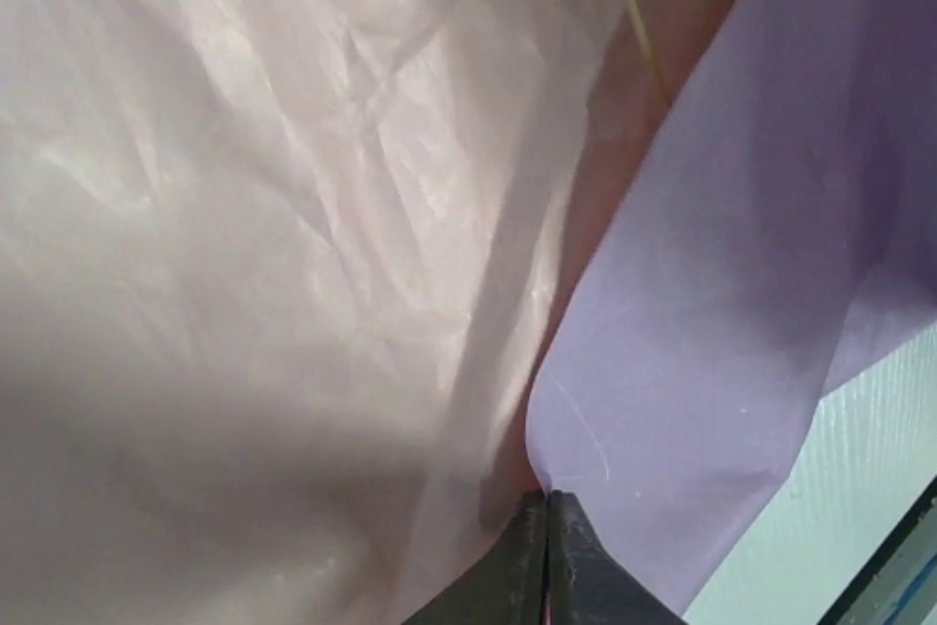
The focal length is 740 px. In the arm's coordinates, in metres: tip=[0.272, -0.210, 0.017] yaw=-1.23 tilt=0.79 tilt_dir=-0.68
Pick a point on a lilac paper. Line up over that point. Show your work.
Lilac paper: pixel (898, 143)
Spot straight below the gripper: (519, 482)
Gap right in the picture ≈ 0.109 m
Gap up in the picture ≈ 0.058 m
Picture right, in the arm's axes = (cos(yaw), sin(yaw)) = (cos(-1.23), sin(-1.23)) = (0.334, -0.942)
Picture up, in the arm's axes = (-sin(yaw), cos(yaw)) = (0.942, 0.334)
Move = gap right · picture right + gap up · picture up = 0.109 · (0.334, -0.942) + 0.058 · (0.942, 0.334) = (0.091, -0.083) m
New position = tip + move = (0.272, -0.210) + (0.091, -0.083) = (0.363, -0.293) m
Length of the move = √(0.091² + (-0.083)²) = 0.123 m
Lined up before the move (within 0.02 m)? 0.123 ≥ 0.02, so no
